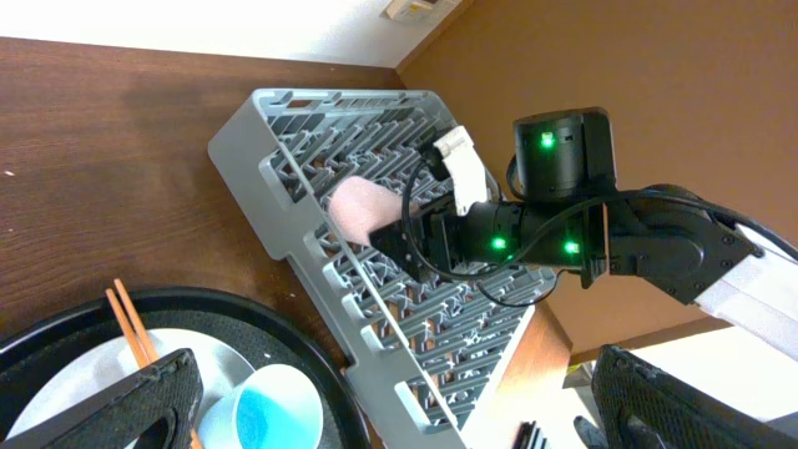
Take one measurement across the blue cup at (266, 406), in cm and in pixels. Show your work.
Real span ≈ 8.8 cm
Endpoints: (211, 406), (321, 406)
Span in the image = 321 - 211 = 110 px
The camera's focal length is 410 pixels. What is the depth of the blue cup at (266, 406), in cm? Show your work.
Distance from the camera = focal length * real span / span in the image = 410 * 8.8 / 110 = 32.8 cm
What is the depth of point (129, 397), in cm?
7.1
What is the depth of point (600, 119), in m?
0.284
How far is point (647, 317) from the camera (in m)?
0.838
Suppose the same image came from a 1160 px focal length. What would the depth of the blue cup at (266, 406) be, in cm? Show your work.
Distance from the camera = focal length * real span / span in the image = 1160 * 8.8 / 110 = 92.8 cm
